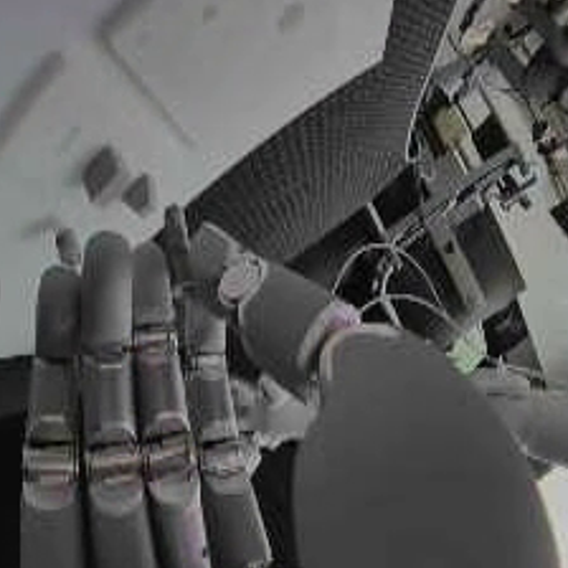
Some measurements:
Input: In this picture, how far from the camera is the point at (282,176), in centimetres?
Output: Approximately 36.1 centimetres.
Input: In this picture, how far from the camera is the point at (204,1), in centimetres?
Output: Approximately 13.5 centimetres.
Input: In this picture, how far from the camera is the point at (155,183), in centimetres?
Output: Approximately 22.8 centimetres.
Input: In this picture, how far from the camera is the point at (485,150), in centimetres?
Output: Approximately 140.8 centimetres.
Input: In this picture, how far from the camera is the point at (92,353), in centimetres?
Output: Approximately 8.7 centimetres.
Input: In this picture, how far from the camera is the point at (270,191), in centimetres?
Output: Approximately 37.4 centimetres.
